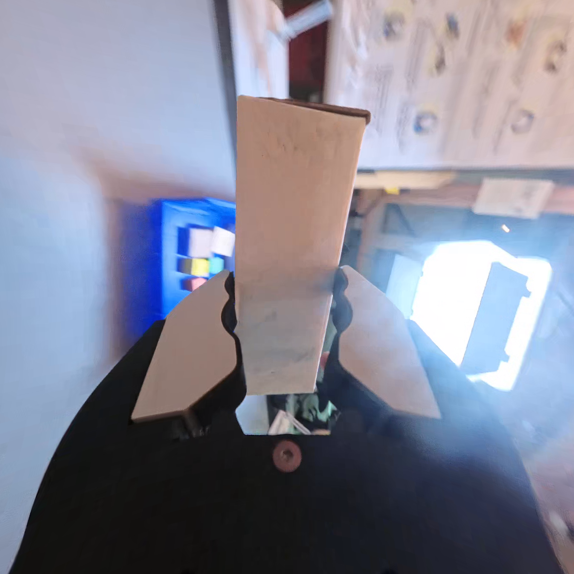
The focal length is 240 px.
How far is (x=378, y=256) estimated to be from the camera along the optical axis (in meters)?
2.52

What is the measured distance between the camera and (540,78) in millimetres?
347

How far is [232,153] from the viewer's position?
421 mm

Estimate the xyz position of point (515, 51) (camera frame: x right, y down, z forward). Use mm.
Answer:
(316, -325, 333)

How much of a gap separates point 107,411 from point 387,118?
47.7 cm

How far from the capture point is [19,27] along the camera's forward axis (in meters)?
0.19

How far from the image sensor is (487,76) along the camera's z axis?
34.6 cm

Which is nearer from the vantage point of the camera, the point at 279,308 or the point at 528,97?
the point at 279,308

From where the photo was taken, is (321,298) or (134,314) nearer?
(321,298)

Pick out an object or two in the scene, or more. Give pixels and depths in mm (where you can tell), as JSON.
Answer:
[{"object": "bin", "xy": [167, 248]}, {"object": "closed white mailer box", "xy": [295, 217], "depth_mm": 110}]

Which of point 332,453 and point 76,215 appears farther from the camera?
point 76,215

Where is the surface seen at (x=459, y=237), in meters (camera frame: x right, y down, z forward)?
(2.436, -0.693, 3.391)

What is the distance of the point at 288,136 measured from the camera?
0.320 feet

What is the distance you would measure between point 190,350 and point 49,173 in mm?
265

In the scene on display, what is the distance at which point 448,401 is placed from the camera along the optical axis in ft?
0.21

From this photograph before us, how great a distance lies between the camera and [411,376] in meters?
0.07

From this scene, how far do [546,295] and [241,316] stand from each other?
0.46 metres

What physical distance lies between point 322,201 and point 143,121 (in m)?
0.29
